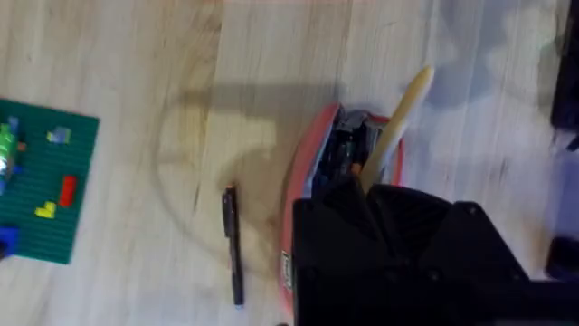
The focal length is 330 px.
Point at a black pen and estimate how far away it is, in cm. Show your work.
Location: (228, 198)
Edge pixels: (227, 187), (239, 307)
Size in the image = √((239 - 227)² + (307 - 187)²) = 121 px
Real size ≈ 13.1 cm
Distance from the camera = focal length · real size / size in the image = 330 · 13.1 / 121 = 35.7 cm
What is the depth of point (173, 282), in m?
0.359
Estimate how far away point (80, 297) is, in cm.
35.4
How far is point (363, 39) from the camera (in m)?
0.363
